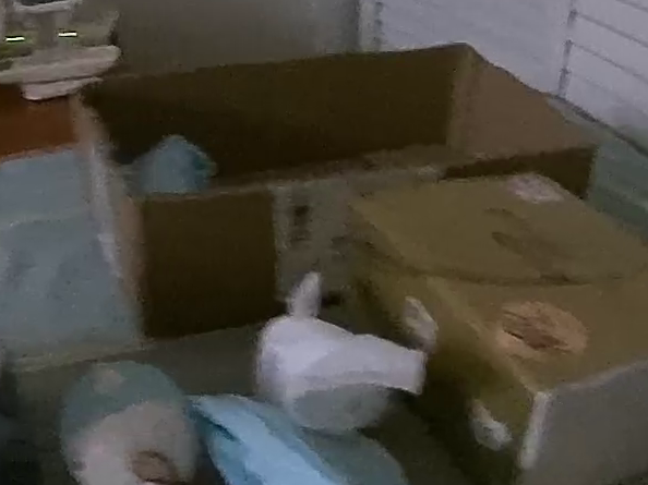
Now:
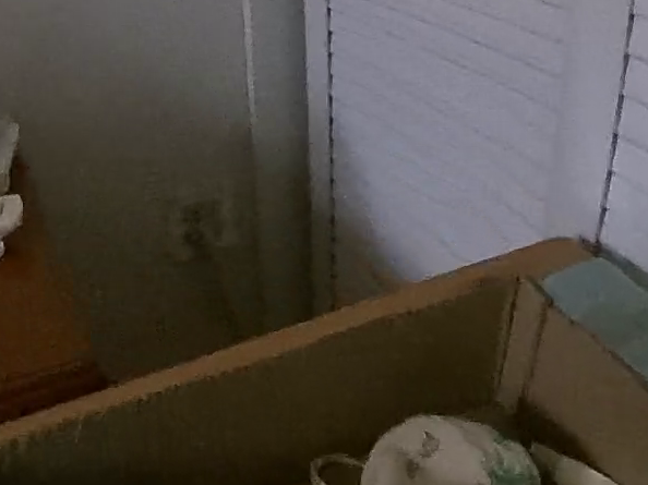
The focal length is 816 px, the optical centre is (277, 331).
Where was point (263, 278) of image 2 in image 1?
hidden
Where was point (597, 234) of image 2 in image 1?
[559, 91]
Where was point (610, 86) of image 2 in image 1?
out of view
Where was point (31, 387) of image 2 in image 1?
hidden
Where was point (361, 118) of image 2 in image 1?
[401, 36]
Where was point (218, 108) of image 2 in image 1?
[284, 24]
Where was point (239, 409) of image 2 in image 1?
[268, 90]
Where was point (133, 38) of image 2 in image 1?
out of view
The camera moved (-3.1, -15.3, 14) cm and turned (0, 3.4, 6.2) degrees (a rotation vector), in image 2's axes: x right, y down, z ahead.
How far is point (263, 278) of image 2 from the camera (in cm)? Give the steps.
Match in image 1: hidden, so can't triangulate
Estimated depth ≈ 103.2 cm
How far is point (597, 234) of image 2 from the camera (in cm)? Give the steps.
Match in image 1: (559, 91)
Lens distortion: too large to triangulate
Estimated depth ≈ 48.1 cm
